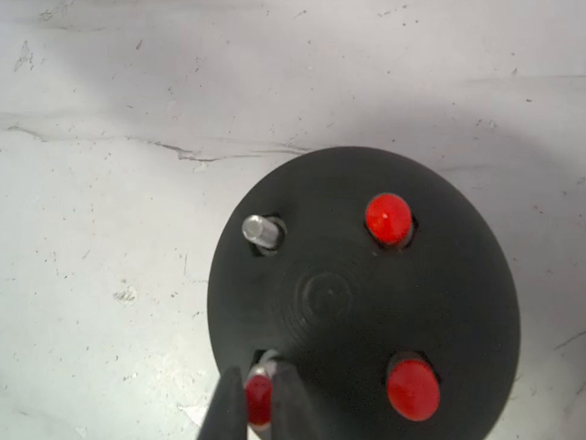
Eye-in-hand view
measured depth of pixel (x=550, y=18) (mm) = 234
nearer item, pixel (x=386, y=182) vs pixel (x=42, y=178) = pixel (x=386, y=182)
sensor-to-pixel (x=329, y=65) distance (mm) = 262
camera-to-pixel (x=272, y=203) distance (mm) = 143
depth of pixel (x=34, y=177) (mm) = 309
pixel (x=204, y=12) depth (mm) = 294
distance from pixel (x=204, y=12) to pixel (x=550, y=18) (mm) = 229
